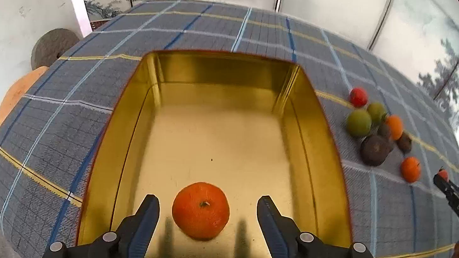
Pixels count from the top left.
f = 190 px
Pulled directly away from the camera, would the red apple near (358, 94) lead the way ahead of the orange near (200, 209)? -> yes
A speaker who always confuses left and right asks for 'the right one' of the red apple and the orange near (200, 209) in this picture. Which do they actually want, the orange near (200, 209) or the red apple? -> the orange
Suppose the robot spins its wrist half a turn around the camera's viewing axis. Would the red apple then appear right or left of the orange near (200, 209)? -> left
To touch the red apple, would the camera have to travel farther than the orange near (200, 209) is from it? -> yes
